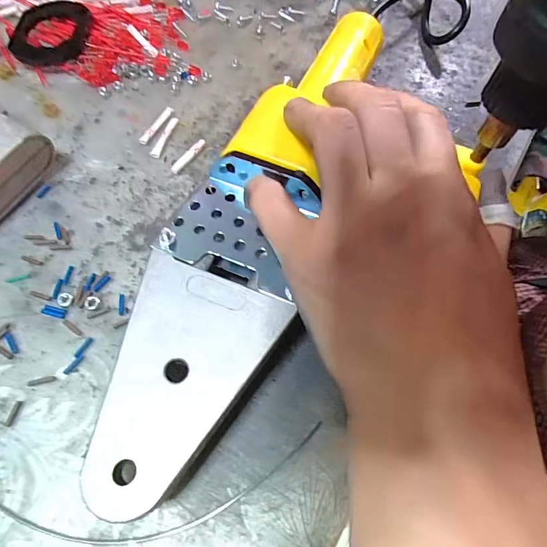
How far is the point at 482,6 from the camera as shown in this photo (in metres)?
0.32

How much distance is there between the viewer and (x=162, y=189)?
0.717 feet

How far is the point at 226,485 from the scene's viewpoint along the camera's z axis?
0.15 meters

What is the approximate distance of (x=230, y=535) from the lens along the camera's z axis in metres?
0.15

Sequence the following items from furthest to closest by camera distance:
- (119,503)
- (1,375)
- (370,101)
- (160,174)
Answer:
(160,174), (1,375), (370,101), (119,503)

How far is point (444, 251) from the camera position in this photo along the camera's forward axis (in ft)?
0.43

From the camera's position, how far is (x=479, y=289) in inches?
5.09

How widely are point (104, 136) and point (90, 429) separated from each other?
6.61 inches

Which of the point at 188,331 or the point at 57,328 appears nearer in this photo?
the point at 188,331

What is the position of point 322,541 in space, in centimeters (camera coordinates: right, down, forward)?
(1.9, 10.3, 14.9)

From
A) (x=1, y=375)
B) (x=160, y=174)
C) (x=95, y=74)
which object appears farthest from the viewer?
(x=95, y=74)

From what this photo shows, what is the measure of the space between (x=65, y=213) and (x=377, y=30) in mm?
210

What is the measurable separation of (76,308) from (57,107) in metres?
0.14

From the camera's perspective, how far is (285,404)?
0.17m

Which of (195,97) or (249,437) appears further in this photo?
(195,97)

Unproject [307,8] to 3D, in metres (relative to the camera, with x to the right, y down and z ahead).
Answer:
(0.026, -0.207, 0.305)

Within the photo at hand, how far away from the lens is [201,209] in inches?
6.90

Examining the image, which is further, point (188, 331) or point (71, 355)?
point (71, 355)

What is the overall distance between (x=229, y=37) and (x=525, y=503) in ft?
1.02

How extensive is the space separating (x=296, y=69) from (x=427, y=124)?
156mm

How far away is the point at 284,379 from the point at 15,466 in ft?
0.37

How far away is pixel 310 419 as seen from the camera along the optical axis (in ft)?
0.55

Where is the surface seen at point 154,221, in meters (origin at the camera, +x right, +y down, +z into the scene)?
(-0.064, -0.028, 0.208)
